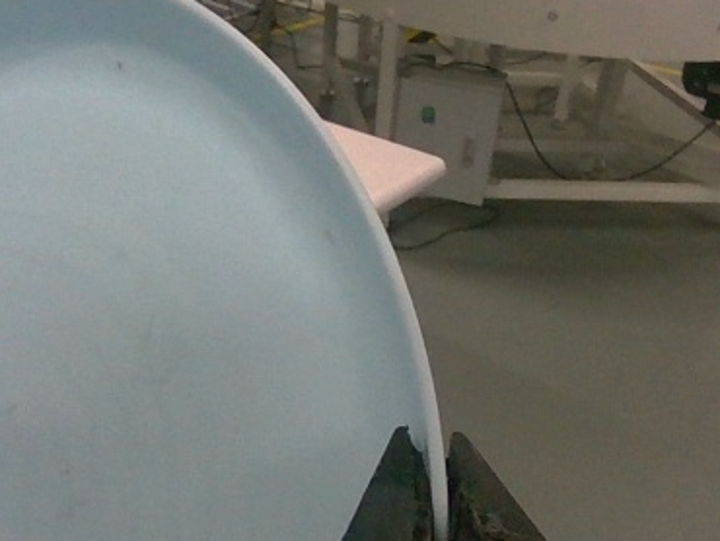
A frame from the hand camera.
<question>How far away does the surface at (353, 209) sit from the point where this was shot?</question>
<answer>I'd say 0.103 m.</answer>
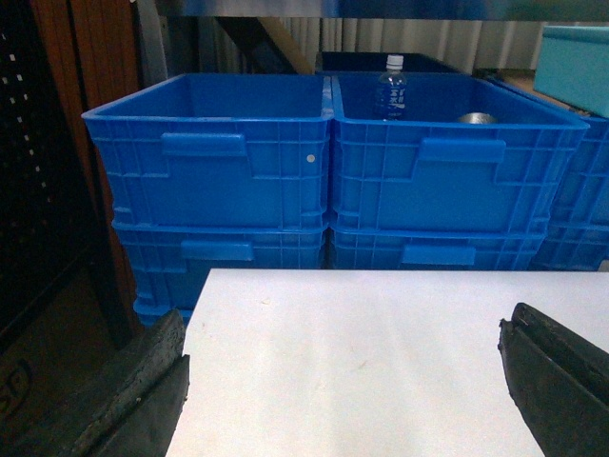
<question>How far away does the surface at (592, 347) sit from the point where this was shot?</question>
<answer>I'd say 0.084 m.</answer>
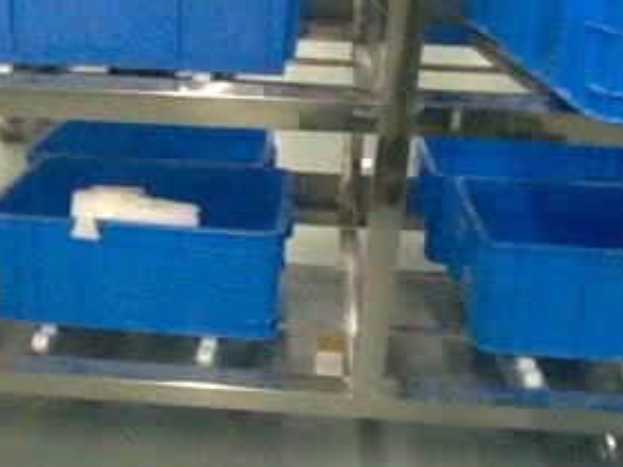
<question>How far away does the surface at (612, 305) sit from the point where this was shot?</question>
<answer>I'd say 1.270 m.</answer>
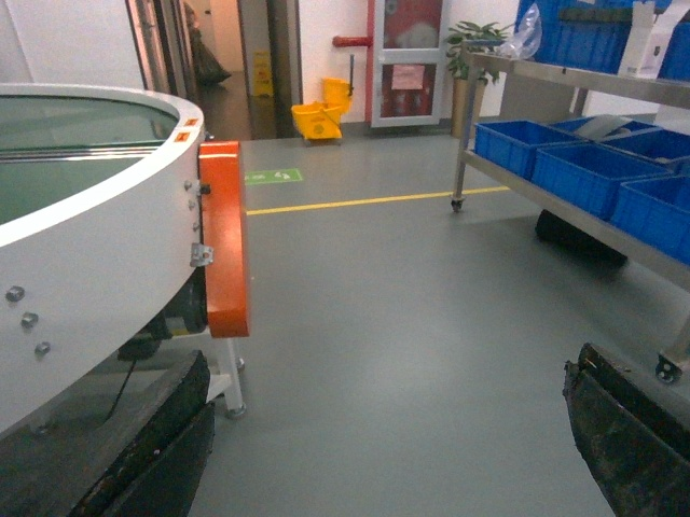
<question>How far away does the surface at (237, 234) sit from the point where this was shot?</question>
<answer>I'd say 0.943 m.</answer>
